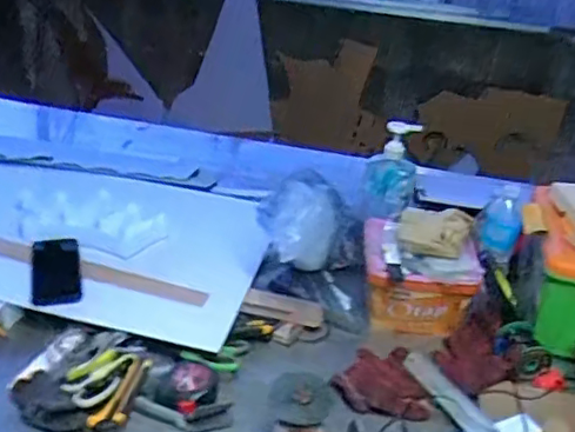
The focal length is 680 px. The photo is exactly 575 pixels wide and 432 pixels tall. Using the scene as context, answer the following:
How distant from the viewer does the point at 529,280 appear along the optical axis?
4.031 ft

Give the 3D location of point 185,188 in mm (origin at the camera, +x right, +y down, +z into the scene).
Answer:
(-215, -57, 1420)

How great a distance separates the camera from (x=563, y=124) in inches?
89.19

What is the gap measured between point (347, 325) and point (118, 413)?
43.8 cm

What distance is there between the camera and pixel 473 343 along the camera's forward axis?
3.572 ft

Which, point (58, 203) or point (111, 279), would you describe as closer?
point (111, 279)

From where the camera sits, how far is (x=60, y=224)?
3.946 ft

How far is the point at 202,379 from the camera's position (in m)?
0.961

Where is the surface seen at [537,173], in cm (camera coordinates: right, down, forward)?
(88.9, -15.0, 243.4)

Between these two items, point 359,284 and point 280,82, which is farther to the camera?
point 280,82

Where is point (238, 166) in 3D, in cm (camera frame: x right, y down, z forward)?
(-12.2, -12.1, 166.8)

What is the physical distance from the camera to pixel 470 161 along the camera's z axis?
7.707 ft

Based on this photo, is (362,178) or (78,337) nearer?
(78,337)

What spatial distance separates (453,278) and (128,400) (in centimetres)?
54.3

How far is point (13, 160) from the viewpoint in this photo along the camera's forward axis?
1.452 meters

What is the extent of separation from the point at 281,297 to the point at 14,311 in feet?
1.420

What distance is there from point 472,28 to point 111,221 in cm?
162.0

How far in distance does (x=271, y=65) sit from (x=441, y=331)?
1430mm

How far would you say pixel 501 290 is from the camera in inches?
46.60

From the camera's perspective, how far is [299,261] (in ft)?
3.368

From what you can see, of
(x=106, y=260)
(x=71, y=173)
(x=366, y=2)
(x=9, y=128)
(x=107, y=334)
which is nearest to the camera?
(x=107, y=334)

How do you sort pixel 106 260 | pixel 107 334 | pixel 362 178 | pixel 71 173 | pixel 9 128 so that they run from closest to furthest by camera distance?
pixel 107 334
pixel 106 260
pixel 362 178
pixel 71 173
pixel 9 128

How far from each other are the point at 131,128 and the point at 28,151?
0.349 meters
